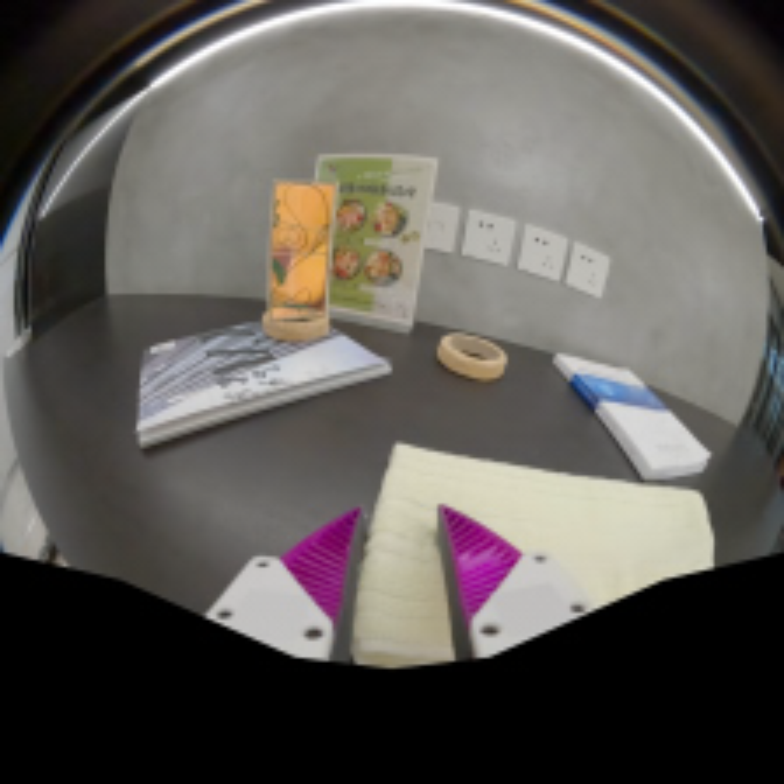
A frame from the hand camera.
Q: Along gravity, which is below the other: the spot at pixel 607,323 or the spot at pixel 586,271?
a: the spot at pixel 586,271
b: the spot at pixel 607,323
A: b
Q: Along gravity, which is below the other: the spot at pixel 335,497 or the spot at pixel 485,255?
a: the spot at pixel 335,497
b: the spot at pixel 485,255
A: a
